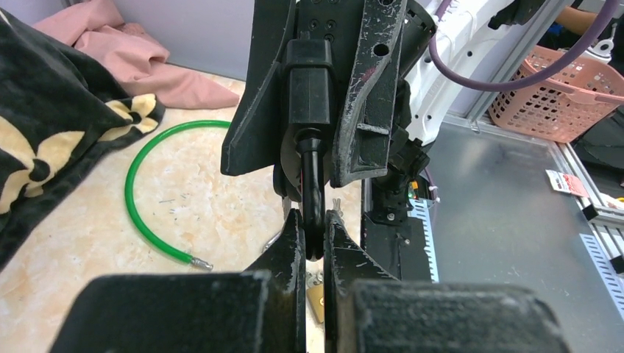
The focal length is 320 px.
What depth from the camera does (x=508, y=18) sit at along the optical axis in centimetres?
37.1

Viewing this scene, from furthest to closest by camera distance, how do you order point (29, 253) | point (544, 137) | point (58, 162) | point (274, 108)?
point (544, 137) → point (58, 162) → point (29, 253) → point (274, 108)

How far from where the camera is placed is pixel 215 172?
57.7 centimetres

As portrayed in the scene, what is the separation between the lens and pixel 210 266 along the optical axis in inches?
18.17

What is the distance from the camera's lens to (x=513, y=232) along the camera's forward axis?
627 mm

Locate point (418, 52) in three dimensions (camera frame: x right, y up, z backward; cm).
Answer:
(8.5, 10.4, -26.5)

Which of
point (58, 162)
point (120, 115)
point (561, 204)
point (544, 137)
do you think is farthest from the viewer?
point (544, 137)

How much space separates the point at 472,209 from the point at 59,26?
87.8cm

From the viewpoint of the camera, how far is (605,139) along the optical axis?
241.0 cm

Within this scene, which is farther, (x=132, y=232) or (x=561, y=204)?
(x=561, y=204)

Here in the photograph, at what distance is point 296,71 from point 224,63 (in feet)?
2.50

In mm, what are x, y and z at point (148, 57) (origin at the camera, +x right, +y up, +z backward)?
(-326, 229, -608)

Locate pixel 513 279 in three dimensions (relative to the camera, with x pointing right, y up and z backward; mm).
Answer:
(346, -182, -554)

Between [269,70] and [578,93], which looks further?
[578,93]

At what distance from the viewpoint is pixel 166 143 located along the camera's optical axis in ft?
1.96

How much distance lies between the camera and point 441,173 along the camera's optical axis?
0.69 m

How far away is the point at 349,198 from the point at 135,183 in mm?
372

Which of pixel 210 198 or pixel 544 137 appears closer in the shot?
pixel 210 198

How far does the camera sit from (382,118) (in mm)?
171

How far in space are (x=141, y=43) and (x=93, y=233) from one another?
1.296ft

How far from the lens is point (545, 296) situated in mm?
543

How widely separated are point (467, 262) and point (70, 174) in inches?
26.58

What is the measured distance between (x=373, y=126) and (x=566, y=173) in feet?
2.82
